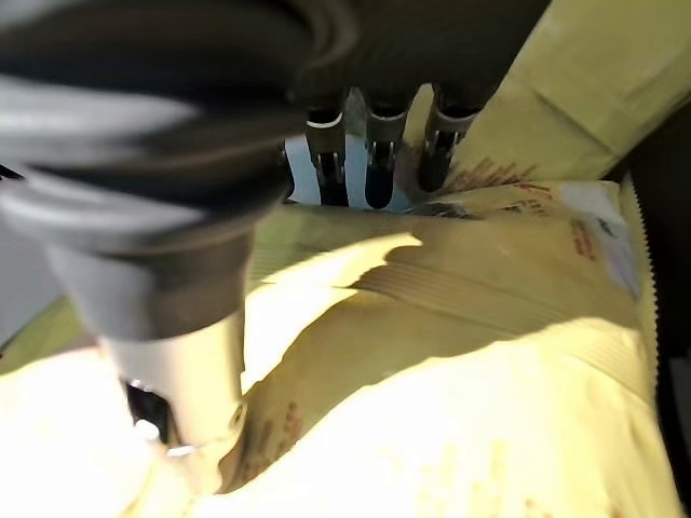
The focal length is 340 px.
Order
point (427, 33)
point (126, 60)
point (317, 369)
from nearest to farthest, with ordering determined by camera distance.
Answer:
point (126, 60), point (427, 33), point (317, 369)

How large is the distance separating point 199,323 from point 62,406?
0.060 metres

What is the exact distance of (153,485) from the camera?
7.7 centimetres

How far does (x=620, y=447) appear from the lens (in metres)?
0.069

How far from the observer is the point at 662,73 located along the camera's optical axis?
0.379 feet

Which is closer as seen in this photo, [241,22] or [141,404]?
[241,22]

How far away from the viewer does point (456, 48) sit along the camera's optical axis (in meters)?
0.068

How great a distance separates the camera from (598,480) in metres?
0.065

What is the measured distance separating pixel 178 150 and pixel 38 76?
16 mm

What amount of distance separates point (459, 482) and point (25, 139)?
0.088 m

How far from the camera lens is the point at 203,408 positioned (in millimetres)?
67

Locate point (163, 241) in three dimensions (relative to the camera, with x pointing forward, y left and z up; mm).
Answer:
(48, 23, 5)

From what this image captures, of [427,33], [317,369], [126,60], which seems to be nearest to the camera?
[126,60]

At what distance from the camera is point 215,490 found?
0.247ft

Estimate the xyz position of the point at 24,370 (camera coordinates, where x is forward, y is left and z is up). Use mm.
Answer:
(94, 85, -26)

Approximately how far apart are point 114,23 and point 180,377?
2.07 inches

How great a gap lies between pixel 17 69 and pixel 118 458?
0.267 feet

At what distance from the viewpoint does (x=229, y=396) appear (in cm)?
7.0

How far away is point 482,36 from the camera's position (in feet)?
0.215

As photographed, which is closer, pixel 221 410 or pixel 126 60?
pixel 126 60

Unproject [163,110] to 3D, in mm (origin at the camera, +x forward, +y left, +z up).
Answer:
(41, 20, 20)

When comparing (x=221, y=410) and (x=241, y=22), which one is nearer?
(x=241, y=22)
